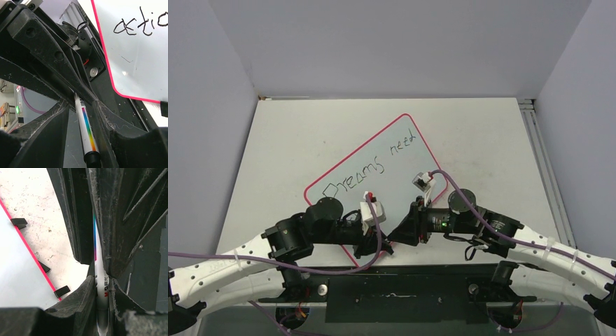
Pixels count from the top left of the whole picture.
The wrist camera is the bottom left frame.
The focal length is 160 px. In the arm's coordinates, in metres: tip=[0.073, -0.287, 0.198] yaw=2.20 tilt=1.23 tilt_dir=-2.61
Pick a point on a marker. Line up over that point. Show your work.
Marker: pixel (101, 291)
Spot straight below the gripper: (102, 279)
Gap right in the image ≈ -0.008 m
Gap up in the image ≈ -0.016 m
Image right, in the arm's axes = (cos(yaw), sin(yaw)) = (cos(2.20), sin(2.20)) = (-0.589, 0.808)
Image up, in the arm's axes = (-sin(yaw), cos(yaw)) = (-0.808, -0.589)
Move = gap right × image right + gap up × image up = -0.008 × (-0.589, 0.808) + (-0.016) × (-0.808, -0.589) = (0.018, 0.003) m
Target = tip + move = (0.073, -0.287) + (0.018, 0.003) = (0.091, -0.284) m
Length of the move = √(0.018² + 0.003²) = 0.018 m
Already lined up (within 0.02 m)? 0.018 < 0.02, so yes
